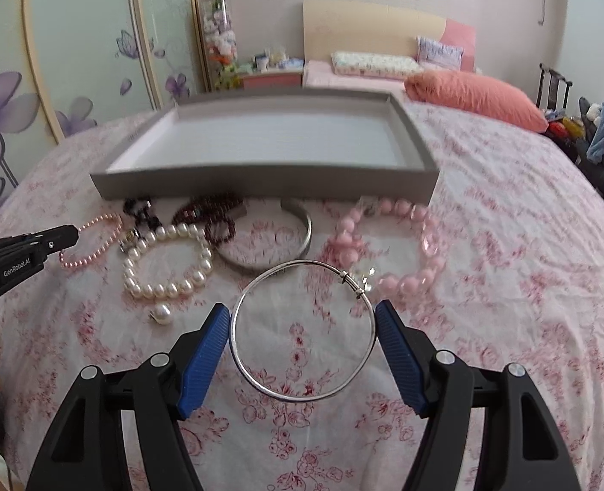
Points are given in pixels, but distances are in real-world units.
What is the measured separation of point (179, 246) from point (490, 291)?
8.70 inches

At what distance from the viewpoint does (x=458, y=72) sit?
0.954m

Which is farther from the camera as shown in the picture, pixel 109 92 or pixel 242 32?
pixel 242 32

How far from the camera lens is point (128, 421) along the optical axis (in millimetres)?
96

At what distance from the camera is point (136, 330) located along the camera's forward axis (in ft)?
0.442

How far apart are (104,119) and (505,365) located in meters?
1.521

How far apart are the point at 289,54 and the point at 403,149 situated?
2120mm

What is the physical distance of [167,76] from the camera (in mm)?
1337

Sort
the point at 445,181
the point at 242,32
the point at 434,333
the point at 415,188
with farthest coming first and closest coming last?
the point at 242,32 → the point at 445,181 → the point at 415,188 → the point at 434,333

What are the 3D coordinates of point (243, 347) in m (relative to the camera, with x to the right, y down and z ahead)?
(-0.031, 0.055, 0.131)

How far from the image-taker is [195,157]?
260mm

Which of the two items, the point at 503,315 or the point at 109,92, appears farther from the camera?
the point at 109,92

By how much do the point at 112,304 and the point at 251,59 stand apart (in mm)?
2316

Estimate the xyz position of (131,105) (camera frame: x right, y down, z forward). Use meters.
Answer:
(-0.961, -0.782, 1.097)

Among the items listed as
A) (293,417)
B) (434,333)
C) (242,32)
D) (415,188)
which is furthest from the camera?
(242,32)

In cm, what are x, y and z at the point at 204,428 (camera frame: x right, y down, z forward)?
(-4.8, 9.0, 10.1)

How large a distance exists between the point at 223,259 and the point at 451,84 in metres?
1.238

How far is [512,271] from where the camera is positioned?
15.0 cm

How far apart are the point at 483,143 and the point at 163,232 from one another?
1.312 feet

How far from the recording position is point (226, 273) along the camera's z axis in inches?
6.42

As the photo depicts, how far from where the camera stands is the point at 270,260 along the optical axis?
16.9cm

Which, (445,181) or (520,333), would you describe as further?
(445,181)

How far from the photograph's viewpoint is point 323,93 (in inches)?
12.53
